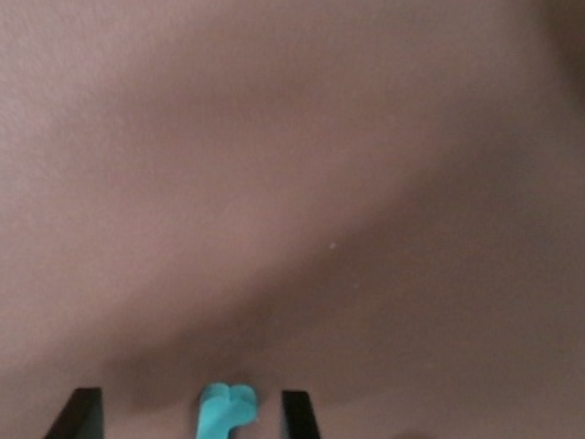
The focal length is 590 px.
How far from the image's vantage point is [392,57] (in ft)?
0.534

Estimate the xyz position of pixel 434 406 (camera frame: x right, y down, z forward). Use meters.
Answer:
(0.044, 0.058, 0.189)

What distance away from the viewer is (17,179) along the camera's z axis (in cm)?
15.6

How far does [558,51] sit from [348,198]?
70mm

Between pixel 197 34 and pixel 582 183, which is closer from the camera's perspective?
pixel 197 34

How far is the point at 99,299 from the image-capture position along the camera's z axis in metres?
0.166

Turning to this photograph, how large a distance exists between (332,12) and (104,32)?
0.200 feet

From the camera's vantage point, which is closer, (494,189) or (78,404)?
(78,404)

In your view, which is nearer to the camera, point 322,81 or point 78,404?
point 78,404

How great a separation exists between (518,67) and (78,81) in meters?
0.120

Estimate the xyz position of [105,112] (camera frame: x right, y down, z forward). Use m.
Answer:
(-0.051, -0.029, 0.155)

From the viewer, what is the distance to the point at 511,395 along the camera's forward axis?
0.191 metres

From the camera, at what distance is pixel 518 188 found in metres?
0.176

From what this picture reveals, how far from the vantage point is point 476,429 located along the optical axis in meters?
0.192

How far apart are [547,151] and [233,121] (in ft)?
0.294

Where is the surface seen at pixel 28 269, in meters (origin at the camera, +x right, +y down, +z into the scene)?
(-0.075, 0.014, 0.162)

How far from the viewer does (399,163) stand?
170 mm

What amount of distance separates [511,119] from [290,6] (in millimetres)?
69

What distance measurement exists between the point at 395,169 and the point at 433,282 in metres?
0.036

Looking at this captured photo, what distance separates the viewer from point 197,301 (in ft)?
0.559

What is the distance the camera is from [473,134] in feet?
0.559
